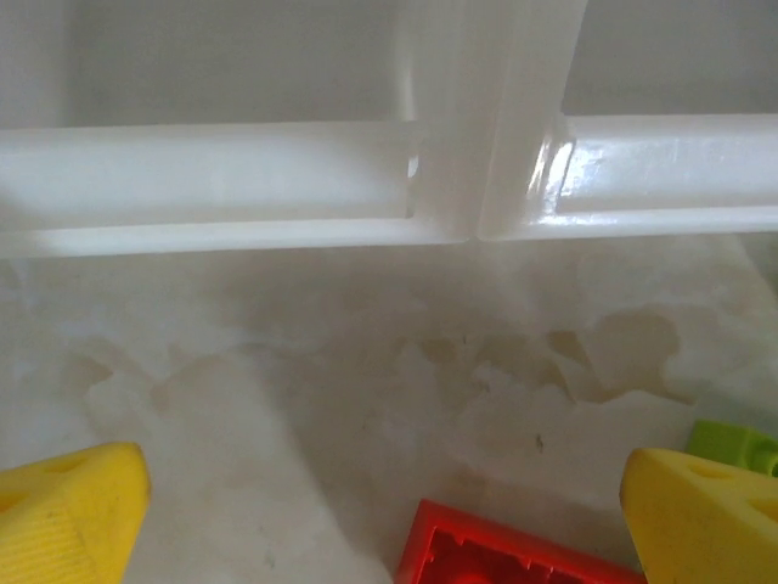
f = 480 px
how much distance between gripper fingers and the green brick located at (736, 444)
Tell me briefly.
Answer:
4.0 inches, roughly.
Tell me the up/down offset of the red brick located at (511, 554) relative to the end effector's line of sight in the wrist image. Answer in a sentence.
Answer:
It's 1.5 inches down.
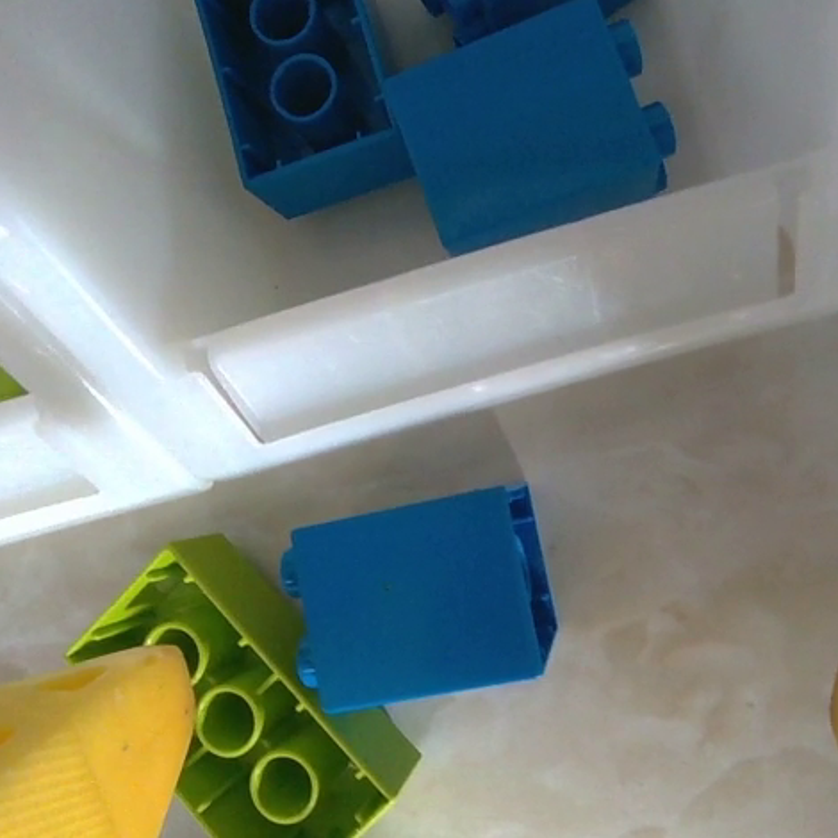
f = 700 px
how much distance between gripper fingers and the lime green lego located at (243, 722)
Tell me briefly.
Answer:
2.8 inches, roughly.
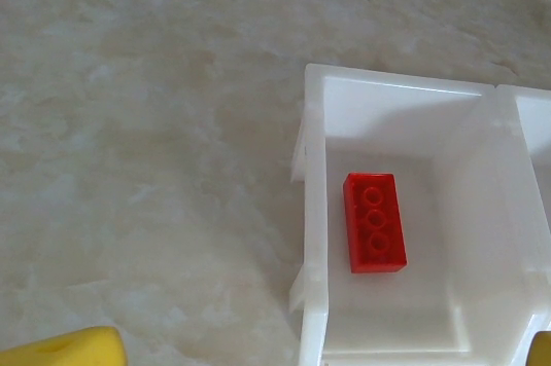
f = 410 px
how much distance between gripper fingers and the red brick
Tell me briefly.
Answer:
6.8 inches, roughly.
